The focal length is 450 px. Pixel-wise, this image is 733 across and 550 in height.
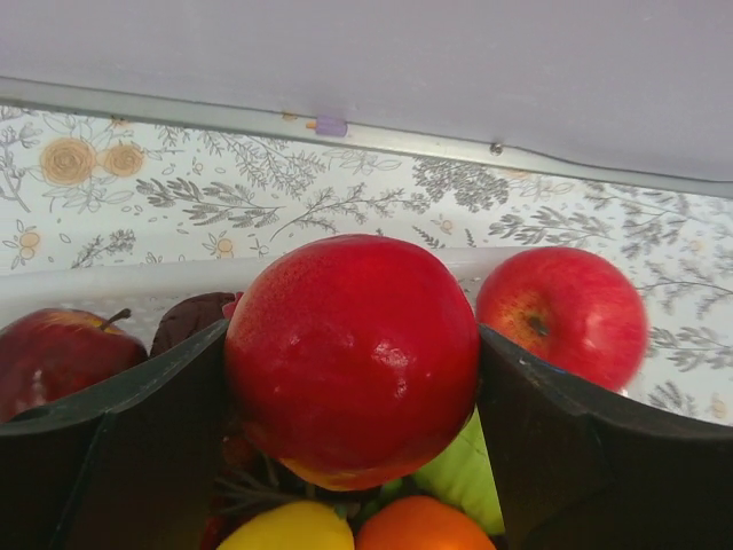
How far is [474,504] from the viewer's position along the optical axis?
0.686ft

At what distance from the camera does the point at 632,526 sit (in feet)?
0.212

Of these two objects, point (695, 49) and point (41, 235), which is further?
point (41, 235)

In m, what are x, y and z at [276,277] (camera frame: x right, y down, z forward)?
(-0.023, 0.000, 0.125)

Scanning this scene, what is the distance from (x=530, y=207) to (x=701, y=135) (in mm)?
152

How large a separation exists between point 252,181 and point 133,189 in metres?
0.089

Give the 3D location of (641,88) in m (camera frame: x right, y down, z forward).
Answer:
(0.205, -0.137, 0.320)

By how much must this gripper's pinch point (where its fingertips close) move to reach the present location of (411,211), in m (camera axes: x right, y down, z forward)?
(0.045, -0.072, 0.211)

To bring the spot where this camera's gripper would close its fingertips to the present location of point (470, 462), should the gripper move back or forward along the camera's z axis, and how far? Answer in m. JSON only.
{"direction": "forward", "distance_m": 0.065}

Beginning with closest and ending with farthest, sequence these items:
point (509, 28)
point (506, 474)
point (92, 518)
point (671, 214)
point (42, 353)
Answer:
point (92, 518) < point (506, 474) < point (42, 353) < point (509, 28) < point (671, 214)

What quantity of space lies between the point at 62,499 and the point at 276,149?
0.328 metres

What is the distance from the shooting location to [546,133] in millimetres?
378

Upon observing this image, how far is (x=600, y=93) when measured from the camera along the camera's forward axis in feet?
1.074

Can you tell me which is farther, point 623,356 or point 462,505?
point 462,505

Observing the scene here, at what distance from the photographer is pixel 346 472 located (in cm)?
11.6

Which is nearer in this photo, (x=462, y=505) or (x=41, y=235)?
(x=462, y=505)

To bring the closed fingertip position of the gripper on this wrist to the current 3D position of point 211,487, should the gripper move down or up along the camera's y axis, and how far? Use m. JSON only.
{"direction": "down", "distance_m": 0.039}

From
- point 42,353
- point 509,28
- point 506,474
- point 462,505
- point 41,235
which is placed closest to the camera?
point 506,474

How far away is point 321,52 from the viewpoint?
12.27 inches

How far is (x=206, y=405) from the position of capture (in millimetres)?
118

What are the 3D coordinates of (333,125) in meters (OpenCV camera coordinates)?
(-0.020, -0.131, 0.384)

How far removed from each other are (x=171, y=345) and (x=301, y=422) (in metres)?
0.114

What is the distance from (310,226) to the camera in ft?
1.142

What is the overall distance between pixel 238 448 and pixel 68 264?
19.3cm

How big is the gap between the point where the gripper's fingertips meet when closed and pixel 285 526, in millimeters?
97

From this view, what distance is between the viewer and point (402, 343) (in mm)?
112

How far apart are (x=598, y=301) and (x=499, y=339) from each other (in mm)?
87
